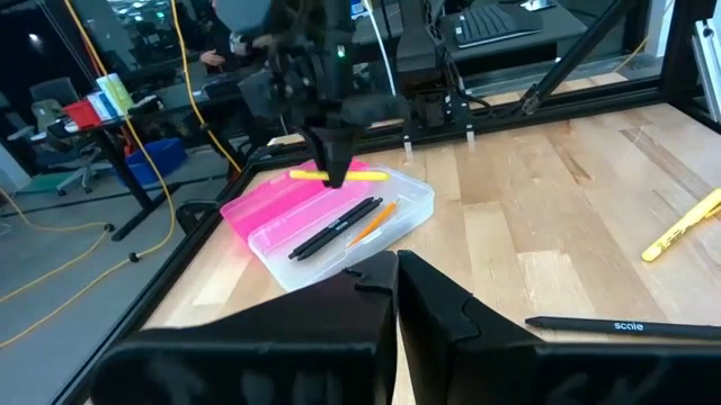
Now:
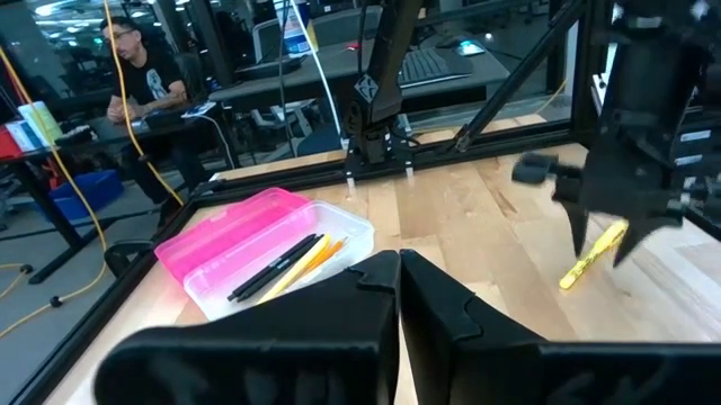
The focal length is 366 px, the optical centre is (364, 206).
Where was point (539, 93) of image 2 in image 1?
[613, 54]
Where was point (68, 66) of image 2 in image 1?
[135, 41]
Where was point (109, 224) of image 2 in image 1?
[176, 188]
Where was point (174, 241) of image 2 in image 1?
[236, 202]
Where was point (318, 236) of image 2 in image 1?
[376, 200]
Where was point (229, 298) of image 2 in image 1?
[290, 256]
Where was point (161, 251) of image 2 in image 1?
[225, 211]
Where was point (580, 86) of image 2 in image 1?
[678, 34]
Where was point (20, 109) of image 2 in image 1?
[98, 81]
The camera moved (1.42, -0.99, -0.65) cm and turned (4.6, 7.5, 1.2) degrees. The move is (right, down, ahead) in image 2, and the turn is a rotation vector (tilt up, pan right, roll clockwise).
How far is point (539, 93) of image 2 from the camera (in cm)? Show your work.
Match in image 1: (613, 54)
Lens distortion: small
Without the rotation = (613, 54) rotated by (-4.6, -7.5, -1.2) degrees = (540, 93)
Parallax in x = 540 - 539 = 1 px, too small to triangulate
Estimated depth ~ 301.1 cm
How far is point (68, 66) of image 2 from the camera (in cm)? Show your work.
Match in image 1: (135, 41)
Lens distortion: small
Without the rotation = (135, 41) rotated by (-4.6, -7.5, -1.2) degrees = (68, 67)
Parallax in y = 67 - 66 = 1 px, too small to triangulate
Estimated depth ~ 308.7 cm
